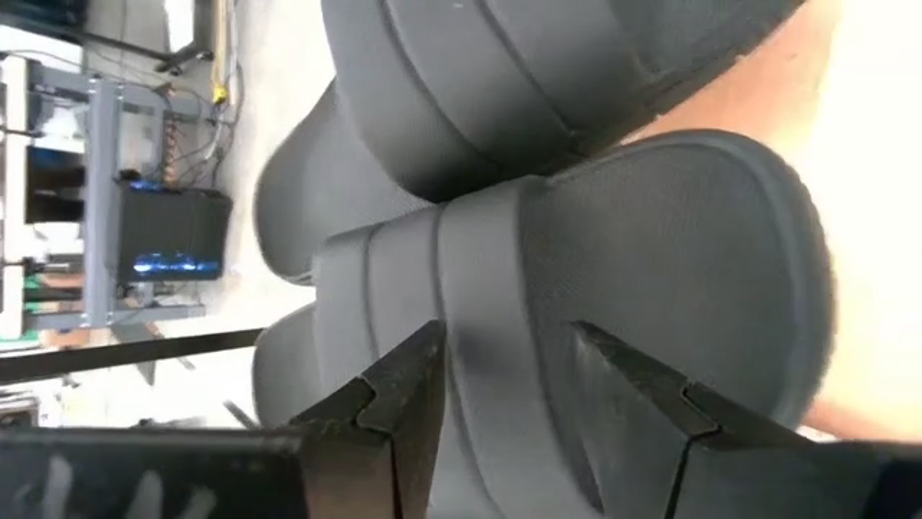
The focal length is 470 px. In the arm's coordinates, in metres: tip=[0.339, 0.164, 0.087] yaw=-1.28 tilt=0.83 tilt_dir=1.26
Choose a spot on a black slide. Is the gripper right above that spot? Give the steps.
Black slide: pixel (605, 274)
Spot straight below the gripper: (509, 345)
Offset right in the image ≈ 0.017 m
Offset up in the image ≈ 0.017 m
Image right, in the arm's axes = (cos(yaw), sin(yaw)) = (cos(-1.28), sin(-1.28)) = (0.287, -0.958)
Image up, in the arm's axes = (-sin(yaw), cos(yaw)) = (0.958, 0.287)
Move = offset right × image right + offset up × image up = 0.017 × (0.287, -0.958) + 0.017 × (0.958, 0.287) = (0.021, -0.011) m
Target = tip + move = (0.339, 0.164) + (0.021, -0.011) = (0.360, 0.153) m
Distance to move = √(0.021² + (-0.011)²) = 0.024 m
Lined up (within 0.02 m)? 0.024 ≥ 0.02, so no
